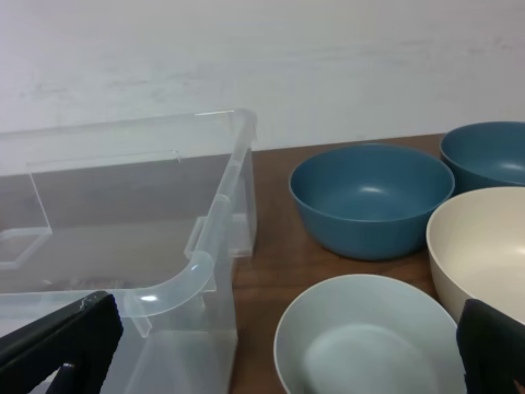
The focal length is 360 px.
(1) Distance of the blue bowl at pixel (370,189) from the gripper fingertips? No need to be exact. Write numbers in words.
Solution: thirty-seven centimetres
